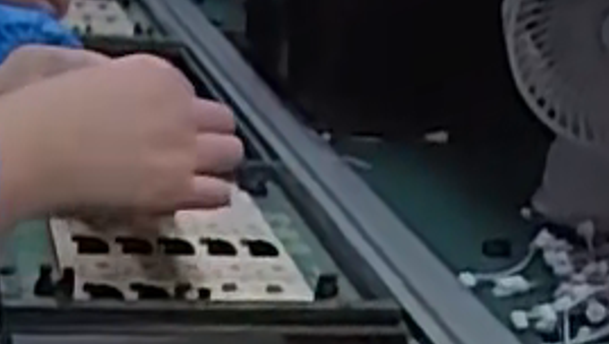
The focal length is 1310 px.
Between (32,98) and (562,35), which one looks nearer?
(32,98)

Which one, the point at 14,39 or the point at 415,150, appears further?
the point at 415,150

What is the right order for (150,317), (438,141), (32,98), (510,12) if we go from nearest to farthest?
(32,98)
(150,317)
(510,12)
(438,141)

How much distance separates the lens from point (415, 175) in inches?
39.86

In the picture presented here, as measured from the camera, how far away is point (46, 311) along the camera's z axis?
2.004ft

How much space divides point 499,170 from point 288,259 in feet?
1.204

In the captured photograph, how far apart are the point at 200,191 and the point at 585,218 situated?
1.033 ft

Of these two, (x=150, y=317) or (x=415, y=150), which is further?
(x=415, y=150)

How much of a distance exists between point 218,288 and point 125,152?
4.58 inches

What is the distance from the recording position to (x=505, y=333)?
659mm

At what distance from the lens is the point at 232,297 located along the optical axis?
665 mm

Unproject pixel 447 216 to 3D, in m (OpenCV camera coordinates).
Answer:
(0.116, 0.036, 1.064)

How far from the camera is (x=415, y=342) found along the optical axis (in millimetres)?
650

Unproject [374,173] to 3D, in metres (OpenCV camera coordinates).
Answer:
(0.053, 0.001, 0.991)

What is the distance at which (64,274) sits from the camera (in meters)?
0.639

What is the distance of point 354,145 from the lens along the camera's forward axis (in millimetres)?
957

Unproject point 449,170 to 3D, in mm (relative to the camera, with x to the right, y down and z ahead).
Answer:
(113, -1, 1023)

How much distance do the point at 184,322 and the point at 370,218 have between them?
205 mm

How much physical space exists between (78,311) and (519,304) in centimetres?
23.4

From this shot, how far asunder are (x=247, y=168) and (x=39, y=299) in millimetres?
240

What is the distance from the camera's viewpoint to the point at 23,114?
21.85 inches

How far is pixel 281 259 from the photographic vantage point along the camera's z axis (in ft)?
2.336

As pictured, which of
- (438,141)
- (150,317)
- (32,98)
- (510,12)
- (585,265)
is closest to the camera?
(32,98)
